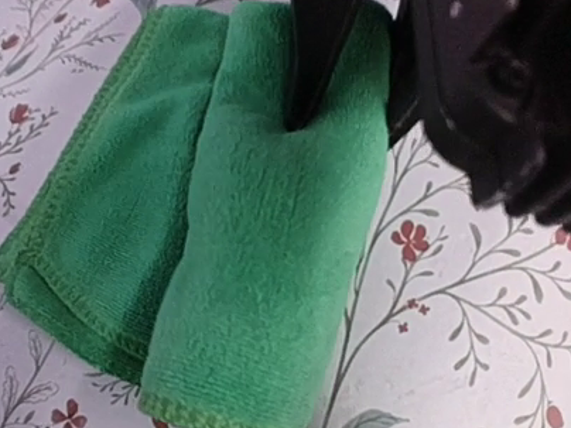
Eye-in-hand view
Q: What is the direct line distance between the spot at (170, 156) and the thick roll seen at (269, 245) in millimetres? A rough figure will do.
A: Roughly 72 millimeters.
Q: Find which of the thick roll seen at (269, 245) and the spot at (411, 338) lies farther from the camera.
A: The spot at (411, 338).
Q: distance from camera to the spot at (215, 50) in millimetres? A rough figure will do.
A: Roughly 196 millimeters.
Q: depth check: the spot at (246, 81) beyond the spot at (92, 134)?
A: No.
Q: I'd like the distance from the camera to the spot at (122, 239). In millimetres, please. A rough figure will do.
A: Roughly 167 millimeters.
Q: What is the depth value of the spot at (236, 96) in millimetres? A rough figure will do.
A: Roughly 155 millimeters.
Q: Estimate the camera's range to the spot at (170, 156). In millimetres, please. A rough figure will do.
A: Roughly 177 millimeters.
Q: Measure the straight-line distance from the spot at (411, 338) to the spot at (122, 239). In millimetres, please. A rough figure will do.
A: Roughly 111 millimeters.
